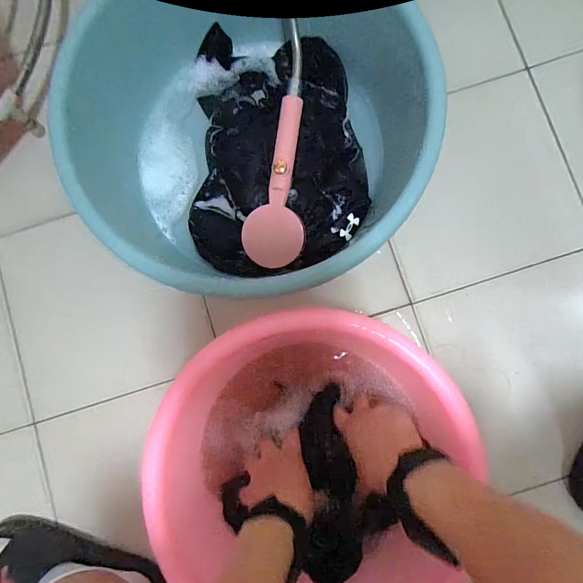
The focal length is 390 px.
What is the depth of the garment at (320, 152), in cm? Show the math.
Edge pixels: (283, 44), (281, 274)
Physical size ≈ 33.1 cm
Size in the image = √((283 - 281)² + (274 - 44)²) = 230 px
Depth = focal length · physical size / size in the image = 390 · 33.1 / 230 = 56.1 cm
